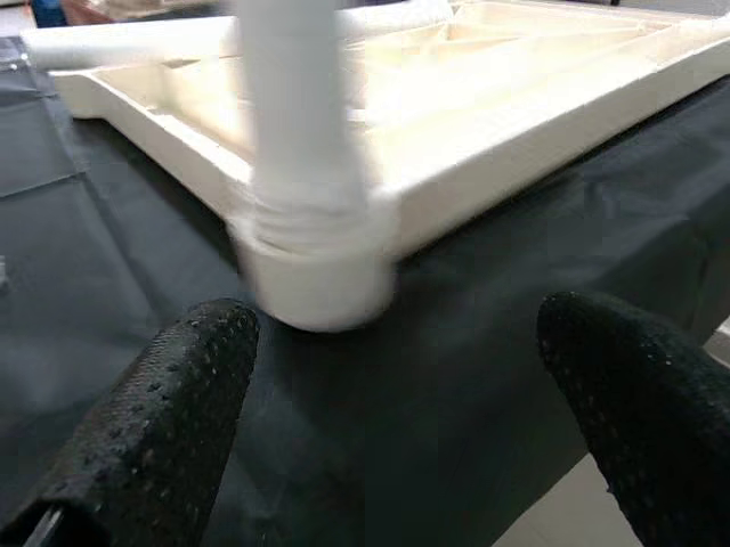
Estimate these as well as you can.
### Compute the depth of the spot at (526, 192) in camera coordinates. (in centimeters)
24.2 cm

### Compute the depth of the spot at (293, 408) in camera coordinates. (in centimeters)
14.9 cm

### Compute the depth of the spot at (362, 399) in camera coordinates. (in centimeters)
15.1 cm

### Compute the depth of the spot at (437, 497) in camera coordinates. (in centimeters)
13.8 cm

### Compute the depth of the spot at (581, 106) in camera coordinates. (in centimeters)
22.5 cm

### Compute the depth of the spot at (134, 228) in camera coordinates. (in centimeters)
23.5 cm

